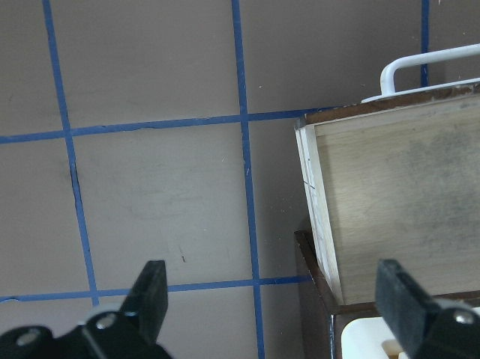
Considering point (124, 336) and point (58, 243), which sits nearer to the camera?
point (124, 336)

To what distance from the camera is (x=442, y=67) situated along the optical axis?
0.46 m

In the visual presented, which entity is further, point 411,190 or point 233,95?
point 233,95

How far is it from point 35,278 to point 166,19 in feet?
1.35

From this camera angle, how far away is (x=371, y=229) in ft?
1.20

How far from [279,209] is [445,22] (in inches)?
12.85

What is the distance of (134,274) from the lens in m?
0.51

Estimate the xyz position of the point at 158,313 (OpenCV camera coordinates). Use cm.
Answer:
(-3.3, 5.0, 13.1)

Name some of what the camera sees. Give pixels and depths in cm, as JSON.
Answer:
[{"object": "drawer", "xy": [398, 201], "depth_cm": 36.2}]

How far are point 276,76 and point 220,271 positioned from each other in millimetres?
284

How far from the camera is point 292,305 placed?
518mm

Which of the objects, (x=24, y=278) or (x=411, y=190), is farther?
(x=24, y=278)

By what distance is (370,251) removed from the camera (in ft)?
1.21

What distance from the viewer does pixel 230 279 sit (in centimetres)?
51.1

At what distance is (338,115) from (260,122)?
19.3 cm

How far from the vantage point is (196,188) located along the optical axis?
0.49 metres

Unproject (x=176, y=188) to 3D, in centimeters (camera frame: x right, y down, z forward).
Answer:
(-9.6, 1.3, 48.7)

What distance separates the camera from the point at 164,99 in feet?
1.53
